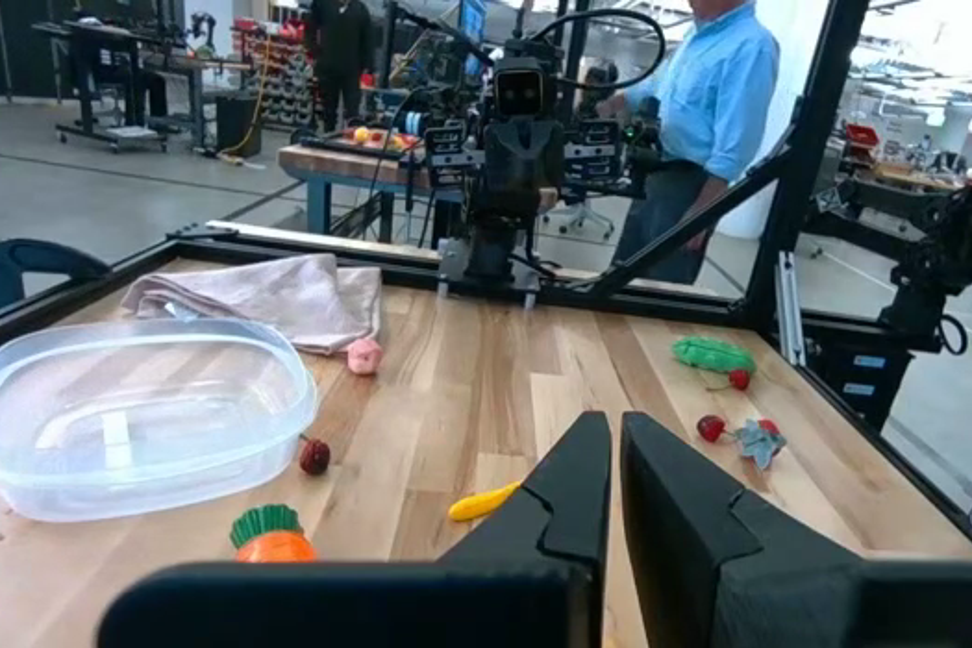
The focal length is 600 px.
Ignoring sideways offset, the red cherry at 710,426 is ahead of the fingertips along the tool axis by 35.9 cm.
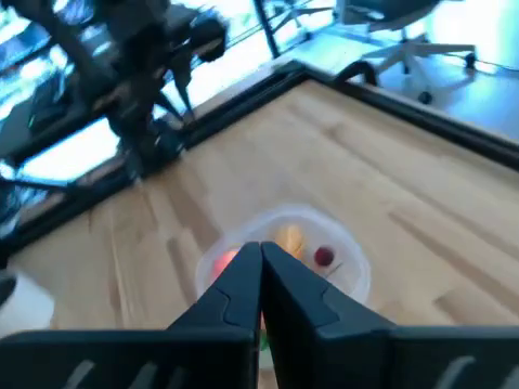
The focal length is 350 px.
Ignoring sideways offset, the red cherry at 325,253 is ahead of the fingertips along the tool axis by 25.4 cm.
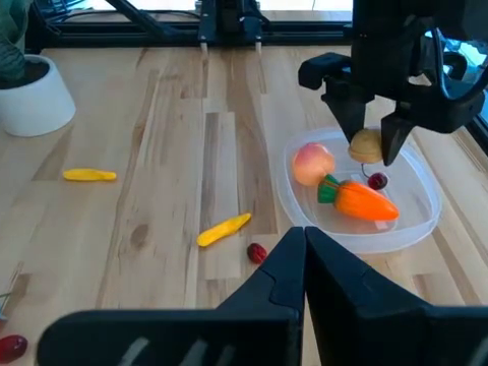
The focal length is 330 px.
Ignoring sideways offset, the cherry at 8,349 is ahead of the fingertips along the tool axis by 10.7 cm.
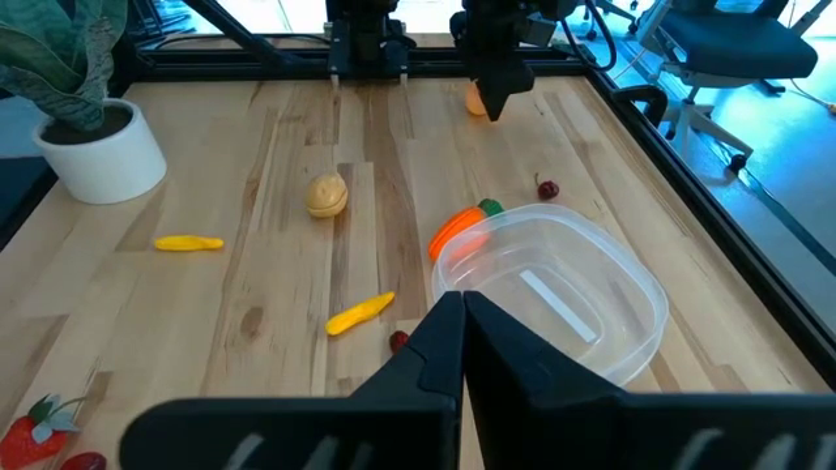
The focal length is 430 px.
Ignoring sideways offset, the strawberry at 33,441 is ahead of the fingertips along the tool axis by 11.3 cm.
